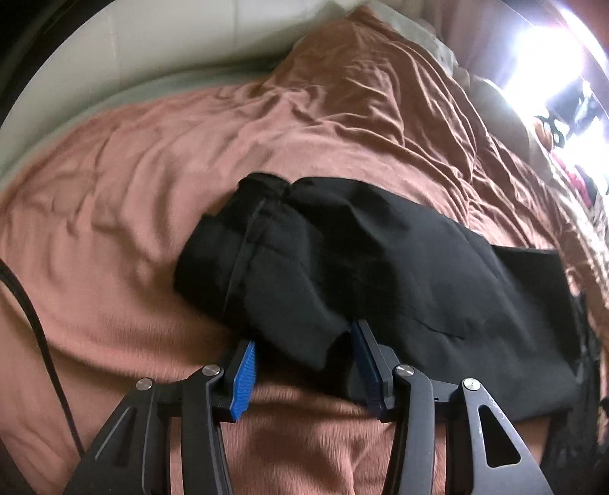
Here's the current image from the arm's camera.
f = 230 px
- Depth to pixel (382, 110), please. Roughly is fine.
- 27 cm
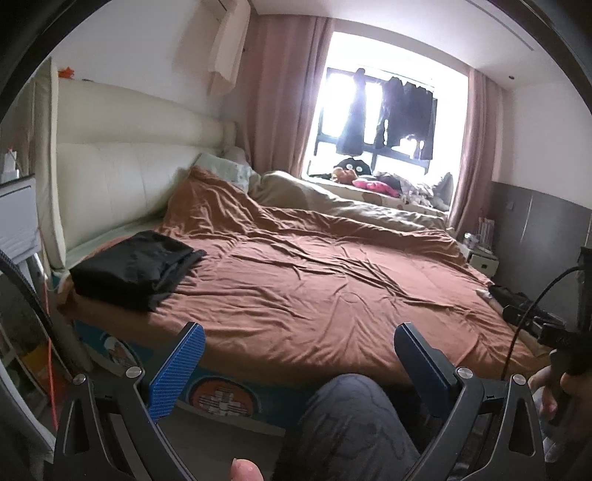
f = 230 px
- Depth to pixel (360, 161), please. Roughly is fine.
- 232 cm
